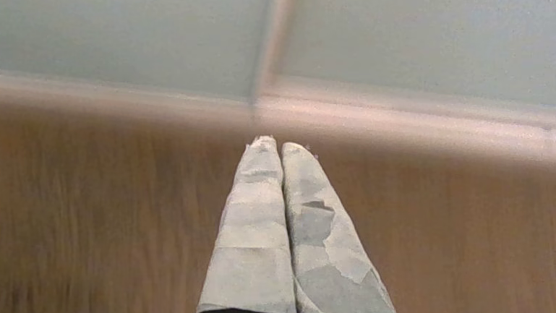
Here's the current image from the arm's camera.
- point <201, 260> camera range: 68.7 cm.
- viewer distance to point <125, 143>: 73.2 cm.
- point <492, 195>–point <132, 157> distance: 58.4 cm.
